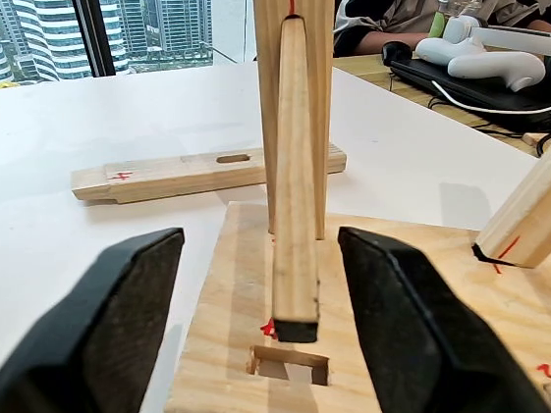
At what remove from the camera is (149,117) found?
14.16 inches

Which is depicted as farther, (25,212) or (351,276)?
(25,212)

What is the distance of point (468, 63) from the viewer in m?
0.512

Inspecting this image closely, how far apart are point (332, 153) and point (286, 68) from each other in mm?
187

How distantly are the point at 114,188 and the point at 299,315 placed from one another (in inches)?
8.29

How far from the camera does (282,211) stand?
7.7cm

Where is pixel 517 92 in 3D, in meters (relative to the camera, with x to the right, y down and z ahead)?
(0.385, -0.181, 0.503)

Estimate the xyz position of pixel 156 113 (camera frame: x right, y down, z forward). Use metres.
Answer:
(-0.149, -0.117, 0.371)

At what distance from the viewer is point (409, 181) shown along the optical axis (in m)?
0.305

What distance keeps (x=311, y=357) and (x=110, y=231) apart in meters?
0.168

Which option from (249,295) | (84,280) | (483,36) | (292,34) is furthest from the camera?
(483,36)

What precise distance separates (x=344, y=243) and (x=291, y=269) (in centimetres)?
3.5

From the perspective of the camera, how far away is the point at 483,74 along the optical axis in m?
0.509

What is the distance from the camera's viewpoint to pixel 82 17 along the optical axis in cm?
111.5

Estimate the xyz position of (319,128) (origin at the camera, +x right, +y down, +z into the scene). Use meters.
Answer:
(0.021, -0.037, 0.144)

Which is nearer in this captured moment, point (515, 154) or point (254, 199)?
point (254, 199)

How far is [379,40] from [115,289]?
1.046 metres

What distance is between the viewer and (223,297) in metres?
0.151

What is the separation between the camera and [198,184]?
25.1 cm

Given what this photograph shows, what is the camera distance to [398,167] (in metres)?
0.326

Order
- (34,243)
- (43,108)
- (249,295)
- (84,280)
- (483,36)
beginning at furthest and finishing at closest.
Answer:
1. (483,36)
2. (43,108)
3. (34,243)
4. (249,295)
5. (84,280)

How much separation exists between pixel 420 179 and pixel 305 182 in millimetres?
268

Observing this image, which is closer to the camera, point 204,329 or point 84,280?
point 84,280
